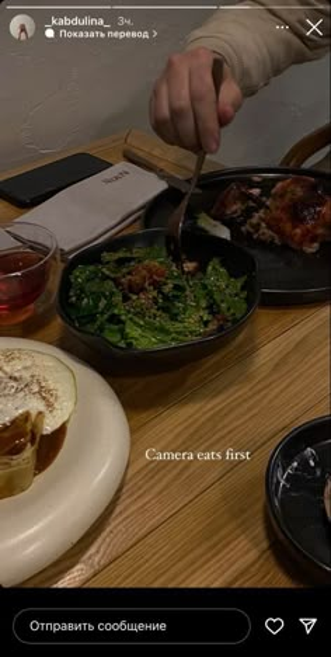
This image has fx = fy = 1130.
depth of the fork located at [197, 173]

Approx. 1092 mm

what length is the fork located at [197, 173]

Approx. 204 mm

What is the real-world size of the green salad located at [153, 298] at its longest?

Approx. 167 mm

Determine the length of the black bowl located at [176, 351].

Approx. 175 mm

